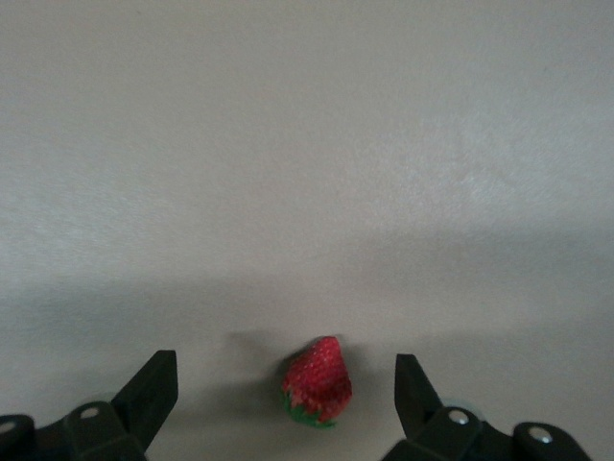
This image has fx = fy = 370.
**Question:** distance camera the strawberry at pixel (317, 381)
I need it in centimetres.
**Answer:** Maybe 15.6 centimetres.

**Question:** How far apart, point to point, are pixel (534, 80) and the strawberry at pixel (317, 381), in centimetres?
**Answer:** Approximately 17.9 centimetres.

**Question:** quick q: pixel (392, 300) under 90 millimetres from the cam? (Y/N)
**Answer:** N

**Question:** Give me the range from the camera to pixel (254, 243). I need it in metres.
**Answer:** That's 0.179 metres.

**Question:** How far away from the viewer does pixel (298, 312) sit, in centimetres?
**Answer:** Its depth is about 18.0 centimetres.

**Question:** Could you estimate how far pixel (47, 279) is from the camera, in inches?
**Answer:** Roughly 7.0 inches from the viewpoint.

